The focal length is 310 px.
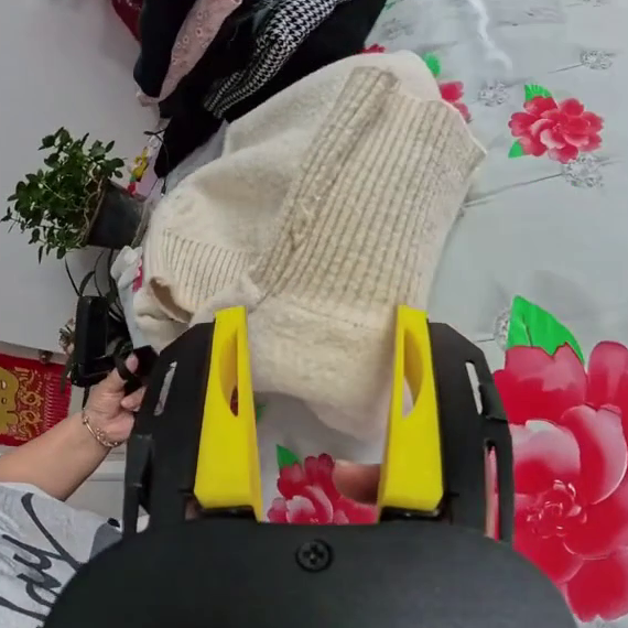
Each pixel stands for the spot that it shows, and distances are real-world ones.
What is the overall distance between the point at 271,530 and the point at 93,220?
3.001 ft

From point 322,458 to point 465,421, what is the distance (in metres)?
0.208

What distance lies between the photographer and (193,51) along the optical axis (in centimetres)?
28.9

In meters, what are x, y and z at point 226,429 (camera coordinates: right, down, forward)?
(-0.022, 0.029, 0.072)

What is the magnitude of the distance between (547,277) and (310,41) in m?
0.391

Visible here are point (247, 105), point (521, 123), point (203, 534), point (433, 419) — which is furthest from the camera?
point (247, 105)

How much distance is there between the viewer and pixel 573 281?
6.11 inches

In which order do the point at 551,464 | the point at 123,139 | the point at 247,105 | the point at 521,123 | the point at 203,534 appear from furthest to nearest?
1. the point at 123,139
2. the point at 247,105
3. the point at 521,123
4. the point at 551,464
5. the point at 203,534

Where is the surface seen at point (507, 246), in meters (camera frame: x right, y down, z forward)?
(0.135, -0.047, 0.190)

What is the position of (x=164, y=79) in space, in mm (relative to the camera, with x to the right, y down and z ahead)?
(-214, -341, 343)

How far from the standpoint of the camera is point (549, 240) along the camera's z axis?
170 millimetres

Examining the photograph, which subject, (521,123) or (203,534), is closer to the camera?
(203,534)

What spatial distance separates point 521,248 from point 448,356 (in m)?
0.147

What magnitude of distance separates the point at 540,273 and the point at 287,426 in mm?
250

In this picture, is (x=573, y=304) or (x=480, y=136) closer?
(x=573, y=304)

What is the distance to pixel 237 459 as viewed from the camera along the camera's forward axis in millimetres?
66

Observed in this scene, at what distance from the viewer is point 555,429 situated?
0.143m

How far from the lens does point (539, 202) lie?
0.584ft

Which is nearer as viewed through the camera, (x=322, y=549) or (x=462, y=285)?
(x=322, y=549)

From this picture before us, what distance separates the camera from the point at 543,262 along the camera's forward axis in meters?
0.171

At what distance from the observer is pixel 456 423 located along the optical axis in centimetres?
7.2

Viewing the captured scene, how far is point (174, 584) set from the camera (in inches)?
1.48

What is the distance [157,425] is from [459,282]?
0.676 ft
